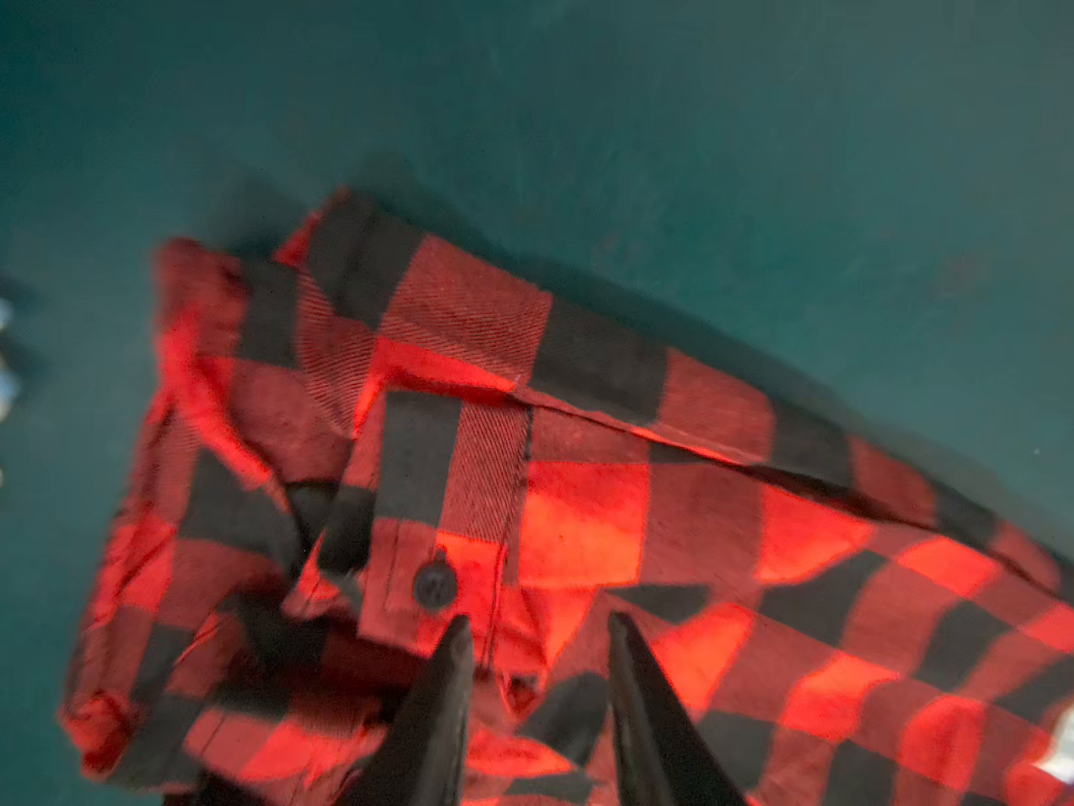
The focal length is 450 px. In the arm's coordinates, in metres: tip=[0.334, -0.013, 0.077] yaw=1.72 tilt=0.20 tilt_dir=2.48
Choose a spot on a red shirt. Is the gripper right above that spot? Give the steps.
Red shirt: pixel (528, 522)
Where the gripper would land: (516, 537)
Gap right in the picture ≈ 0.003 m
Gap up in the picture ≈ 0.004 m
Picture right, in the arm's axes = (cos(yaw), sin(yaw)) = (cos(1.72), sin(1.72)) = (-0.149, 0.989)
Picture up, in the arm's axes = (-sin(yaw), cos(yaw)) = (-0.989, -0.149)
Move = gap right × picture right + gap up × picture up = 0.003 × (-0.149, 0.989) + 0.004 × (-0.989, -0.149) = (-0.004, 0.002) m
New position = tip + move = (0.334, -0.013) + (-0.004, 0.002) = (0.330, -0.011) m
Distance to move = √((-0.004)² + 0.002²) = 0.004 m
Lined up (within 0.02 m)? 0.004 < 0.02, so yes
